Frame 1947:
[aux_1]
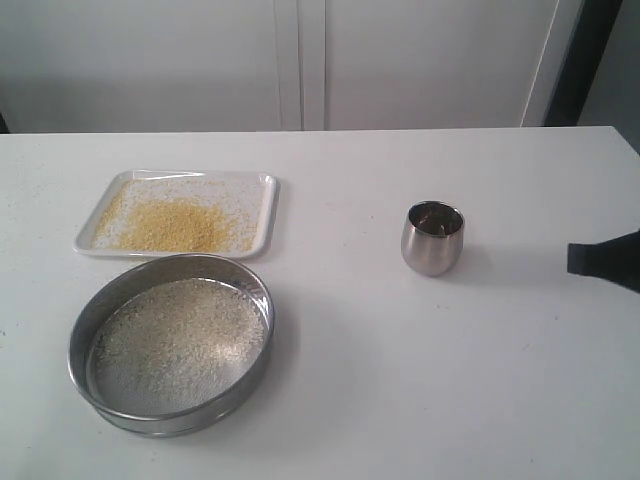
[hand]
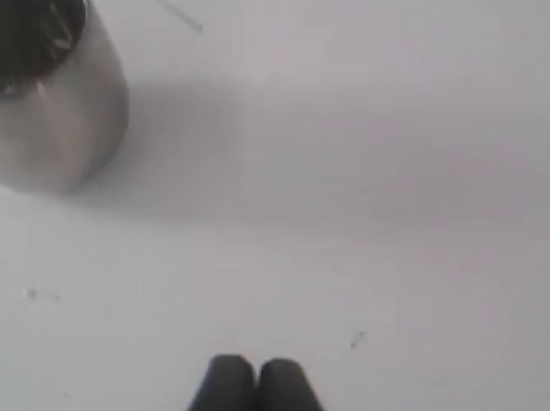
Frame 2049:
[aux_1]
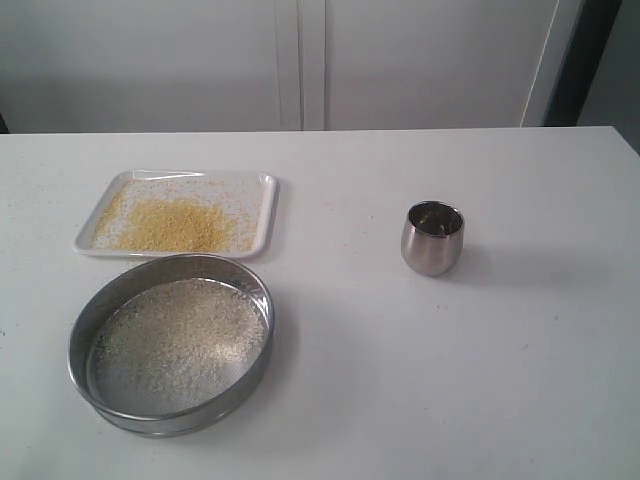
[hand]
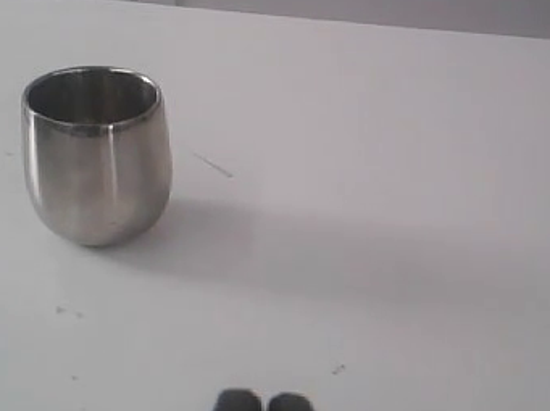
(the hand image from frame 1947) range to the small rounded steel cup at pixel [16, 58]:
33 centimetres.
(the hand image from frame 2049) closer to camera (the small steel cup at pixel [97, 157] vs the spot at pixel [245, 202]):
The small steel cup at pixel [97, 157].
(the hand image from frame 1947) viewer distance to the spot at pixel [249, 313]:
34 centimetres.
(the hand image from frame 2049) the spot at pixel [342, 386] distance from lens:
36 centimetres.
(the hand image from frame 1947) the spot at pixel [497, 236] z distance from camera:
35 centimetres.
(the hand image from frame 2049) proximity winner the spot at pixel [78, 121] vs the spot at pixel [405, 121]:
The spot at pixel [78, 121].
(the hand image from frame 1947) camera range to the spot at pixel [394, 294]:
34 centimetres.
